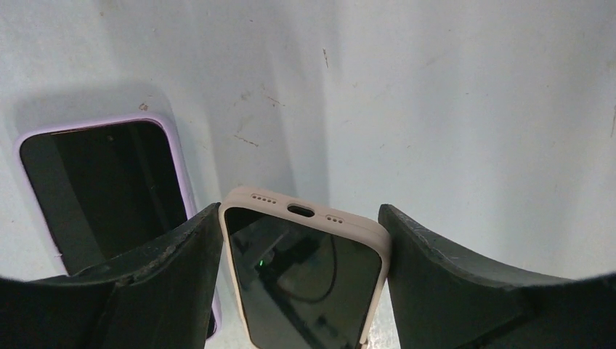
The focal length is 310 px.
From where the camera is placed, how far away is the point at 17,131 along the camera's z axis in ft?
0.51

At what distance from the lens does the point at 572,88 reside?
224 millimetres

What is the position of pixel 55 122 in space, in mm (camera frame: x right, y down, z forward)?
(-131, -27, 159)

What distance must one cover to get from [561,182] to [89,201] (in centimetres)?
32.9

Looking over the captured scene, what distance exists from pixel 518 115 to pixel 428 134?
72 millimetres

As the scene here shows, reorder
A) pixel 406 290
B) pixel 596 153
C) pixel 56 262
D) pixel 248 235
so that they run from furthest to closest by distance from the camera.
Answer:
pixel 596 153
pixel 56 262
pixel 248 235
pixel 406 290

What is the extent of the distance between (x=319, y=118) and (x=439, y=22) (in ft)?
0.31

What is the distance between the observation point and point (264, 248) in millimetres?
134

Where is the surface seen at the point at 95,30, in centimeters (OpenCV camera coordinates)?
(-10.6, -7.1, 15.2)

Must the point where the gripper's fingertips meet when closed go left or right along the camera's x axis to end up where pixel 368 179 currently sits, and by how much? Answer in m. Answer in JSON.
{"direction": "right", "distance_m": 0.041}

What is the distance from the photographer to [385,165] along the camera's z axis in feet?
0.68

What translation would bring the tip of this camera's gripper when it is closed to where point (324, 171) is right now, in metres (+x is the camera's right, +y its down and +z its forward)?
(0.011, -0.020, 0.050)

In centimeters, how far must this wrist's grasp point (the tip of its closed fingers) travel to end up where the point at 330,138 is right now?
6.2

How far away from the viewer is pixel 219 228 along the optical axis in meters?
0.13

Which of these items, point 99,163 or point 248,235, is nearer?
point 248,235

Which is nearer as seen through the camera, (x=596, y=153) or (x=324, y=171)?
(x=324, y=171)

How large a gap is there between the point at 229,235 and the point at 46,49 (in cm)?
12.8

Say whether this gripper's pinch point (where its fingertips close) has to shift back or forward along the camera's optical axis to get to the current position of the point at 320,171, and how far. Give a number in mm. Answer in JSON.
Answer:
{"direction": "forward", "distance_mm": 50}

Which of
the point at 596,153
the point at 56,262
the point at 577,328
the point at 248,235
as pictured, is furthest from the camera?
the point at 596,153

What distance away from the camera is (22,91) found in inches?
6.00

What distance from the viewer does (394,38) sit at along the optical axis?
0.19 m

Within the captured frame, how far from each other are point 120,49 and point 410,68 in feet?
0.53

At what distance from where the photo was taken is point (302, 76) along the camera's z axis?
0.18 metres

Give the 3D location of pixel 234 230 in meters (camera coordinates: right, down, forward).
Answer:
(-0.032, 0.023, 0.132)

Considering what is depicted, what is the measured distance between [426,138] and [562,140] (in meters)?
0.12

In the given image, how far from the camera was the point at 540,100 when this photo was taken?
0.725 feet

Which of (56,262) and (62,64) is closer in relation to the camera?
(62,64)
